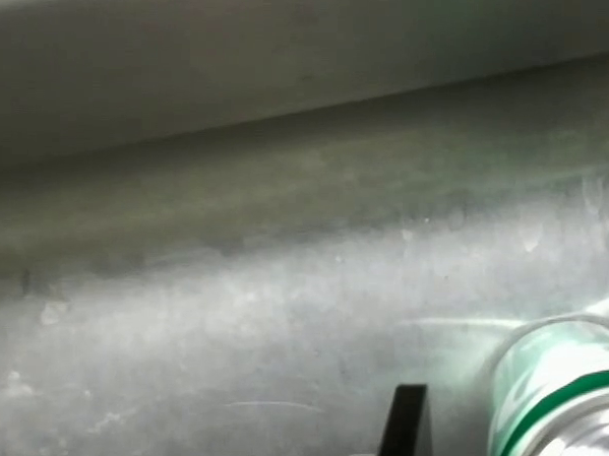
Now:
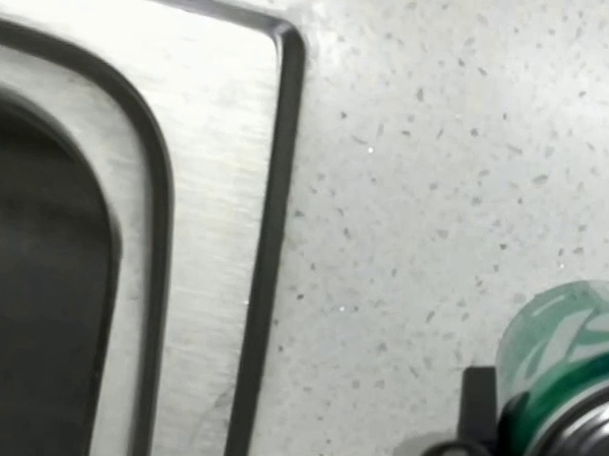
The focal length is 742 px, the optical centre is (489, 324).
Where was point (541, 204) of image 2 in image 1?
out of view
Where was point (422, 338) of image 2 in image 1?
out of view
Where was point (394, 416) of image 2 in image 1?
out of view
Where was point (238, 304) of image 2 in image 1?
out of view
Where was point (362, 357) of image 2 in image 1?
out of view
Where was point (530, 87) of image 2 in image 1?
out of view
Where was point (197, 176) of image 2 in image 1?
out of view
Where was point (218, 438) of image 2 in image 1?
out of view
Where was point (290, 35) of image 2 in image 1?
out of view
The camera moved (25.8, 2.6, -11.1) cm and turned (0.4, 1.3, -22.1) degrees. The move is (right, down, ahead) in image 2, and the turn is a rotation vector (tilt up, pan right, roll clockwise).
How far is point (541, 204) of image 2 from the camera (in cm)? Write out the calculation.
In image 1: out of view, so can't triangulate
Estimated depth ~ 22.9 cm
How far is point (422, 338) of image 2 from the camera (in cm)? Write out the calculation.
In image 1: out of view, so can't triangulate
Estimated depth ~ 23.2 cm
